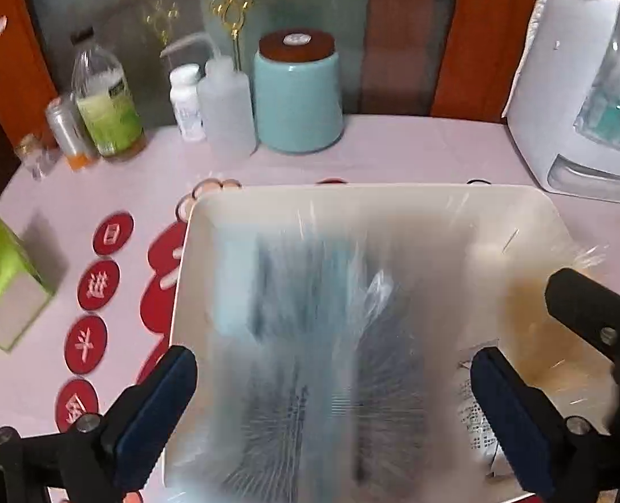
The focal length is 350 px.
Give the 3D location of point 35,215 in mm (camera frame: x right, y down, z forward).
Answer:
(-394, -52, 388)

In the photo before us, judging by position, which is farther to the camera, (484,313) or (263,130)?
(263,130)

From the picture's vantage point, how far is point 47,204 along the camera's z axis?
0.399 m

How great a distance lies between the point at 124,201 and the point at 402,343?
1.172 feet

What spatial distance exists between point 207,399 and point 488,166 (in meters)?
0.433

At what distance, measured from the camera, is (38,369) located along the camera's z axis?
0.871ft

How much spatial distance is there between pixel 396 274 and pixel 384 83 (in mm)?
333

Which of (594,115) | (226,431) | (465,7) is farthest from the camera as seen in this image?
(465,7)

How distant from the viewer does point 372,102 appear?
52.0 centimetres

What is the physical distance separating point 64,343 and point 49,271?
0.343 ft

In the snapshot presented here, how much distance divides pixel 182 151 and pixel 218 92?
12.4 centimetres

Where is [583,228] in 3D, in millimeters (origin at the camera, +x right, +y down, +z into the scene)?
(360, -32, 361)

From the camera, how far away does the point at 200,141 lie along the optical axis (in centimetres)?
44.8

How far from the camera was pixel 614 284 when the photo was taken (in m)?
0.311

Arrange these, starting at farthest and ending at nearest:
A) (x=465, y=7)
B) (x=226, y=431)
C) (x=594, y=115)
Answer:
(x=465, y=7), (x=594, y=115), (x=226, y=431)

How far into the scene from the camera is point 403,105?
519mm

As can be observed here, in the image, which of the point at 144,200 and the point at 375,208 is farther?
the point at 144,200

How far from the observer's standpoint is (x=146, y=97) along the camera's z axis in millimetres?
465

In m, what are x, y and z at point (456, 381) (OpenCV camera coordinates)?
(0.121, 0.109, 0.260)

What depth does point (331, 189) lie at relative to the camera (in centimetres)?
27.3

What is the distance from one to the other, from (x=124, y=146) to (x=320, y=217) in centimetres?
30.8

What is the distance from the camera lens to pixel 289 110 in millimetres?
377

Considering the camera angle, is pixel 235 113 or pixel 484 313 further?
pixel 235 113
